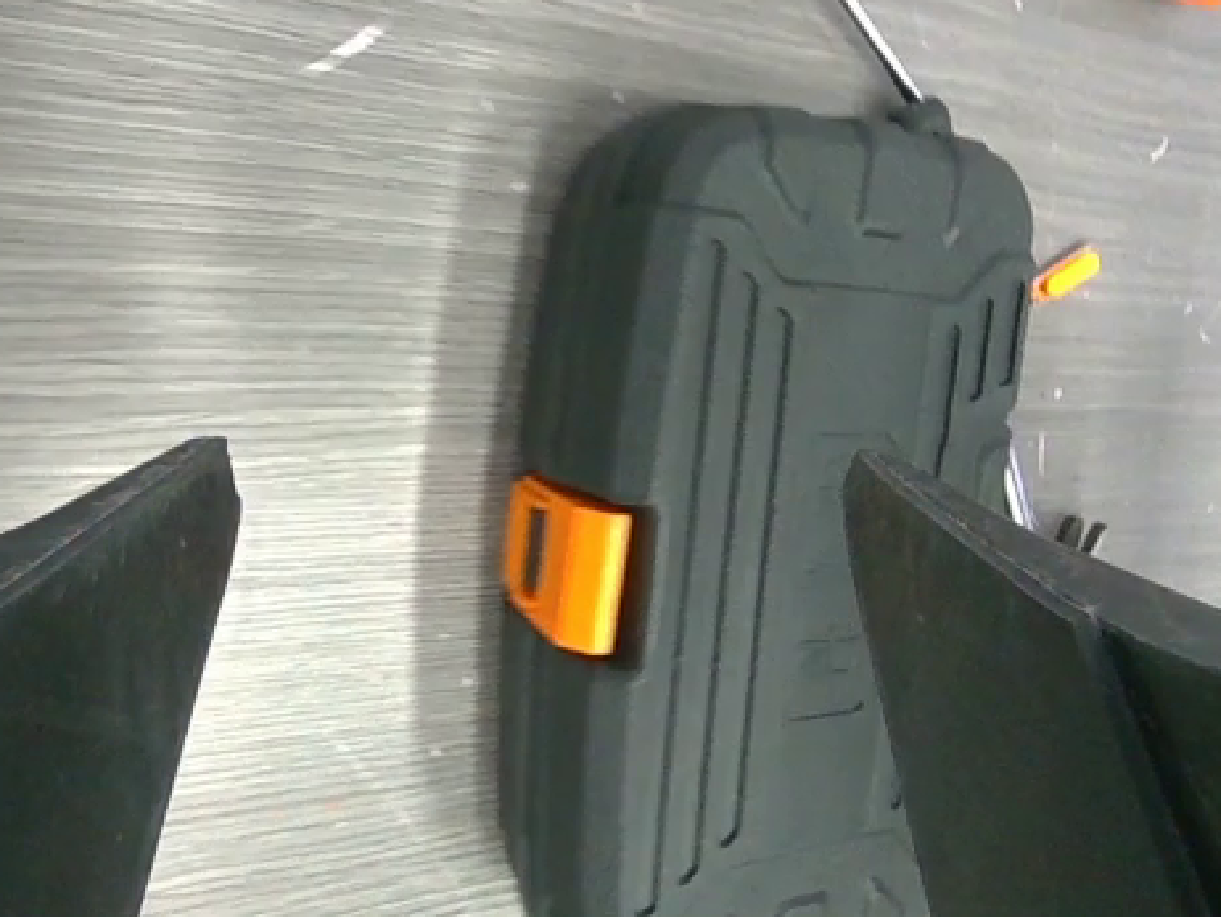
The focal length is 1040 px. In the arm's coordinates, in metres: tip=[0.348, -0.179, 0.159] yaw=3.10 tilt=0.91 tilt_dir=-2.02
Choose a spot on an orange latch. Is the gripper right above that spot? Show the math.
Orange latch: at (566, 543)
Going straight down, the gripper lands at: (293, 373)
Offset right in the image ≈ 0.057 m
Offset up in the image ≈ -0.040 m
Image right, in the arm's axes = (cos(yaw), sin(yaw)) = (cos(3.10), sin(3.10)) = (-0.999, 0.042)
Image up, in the arm's axes = (-sin(yaw), cos(yaw)) = (-0.042, -0.999)
Move = offset right × image right + offset up × image up = 0.057 × (-0.999, 0.042) + (-0.040) × (-0.042, -0.999) = (-0.055, 0.042) m
Goal = tip + move = (0.348, -0.179) + (-0.055, 0.042) = (0.293, -0.137) m
Distance to move = √((-0.055)² + 0.042²) = 0.069 m
Lined up (within 0.02 m)? 0.069 ≥ 0.02, so no
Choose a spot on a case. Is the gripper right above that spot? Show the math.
Case: at (783, 292)
Going straight down, the gripper lands at: (293, 373)
Offset right in the image ≈ 0.108 m
Offset up in the image ≈ 0.024 m
Image right, in the arm's axes = (cos(yaw), sin(yaw)) = (cos(3.10), sin(3.10)) = (-0.999, 0.042)
Image up, in the arm's axes = (-sin(yaw), cos(yaw)) = (-0.042, -0.999)
Move = offset right × image right + offset up × image up = 0.108 × (-0.999, 0.042) + 0.024 × (-0.042, -0.999) = (-0.109, -0.019) m
Goal = tip + move = (0.348, -0.179) + (-0.109, -0.019) = (0.239, -0.198) m
Distance to move = √((-0.109)² + (-0.019)²) = 0.111 m
Lined up (within 0.02 m)? 0.111 ≥ 0.02, so no
